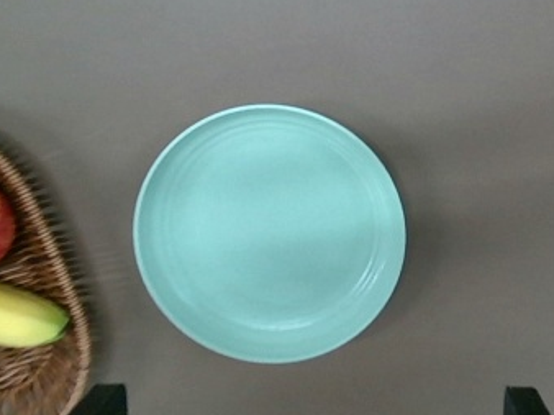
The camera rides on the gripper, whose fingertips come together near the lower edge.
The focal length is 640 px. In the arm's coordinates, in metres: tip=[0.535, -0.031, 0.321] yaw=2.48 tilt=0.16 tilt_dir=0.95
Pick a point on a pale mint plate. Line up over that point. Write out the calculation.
Pale mint plate: pixel (271, 230)
Spot straight below the gripper: (339, 143)
Error right in the picture ≈ -0.055 m
Error up in the picture ≈ -0.068 m
Picture right, in the arm's axes = (cos(yaw), sin(yaw)) = (cos(2.48), sin(2.48)) = (-0.789, 0.614)
Picture up, in the arm's axes = (-sin(yaw), cos(yaw)) = (-0.614, -0.789)
Move = error right × picture right + error up × picture up = -0.055 × (-0.789, 0.614) + (-0.068) × (-0.614, -0.789) = (0.085, 0.020) m
Goal = tip + move = (0.535, -0.031) + (0.085, 0.020) = (0.620, -0.011) m
Length of the move = √(0.085² + 0.020²) = 0.087 m
Already lined up (within 0.02 m)? 0.087 ≥ 0.02, so no
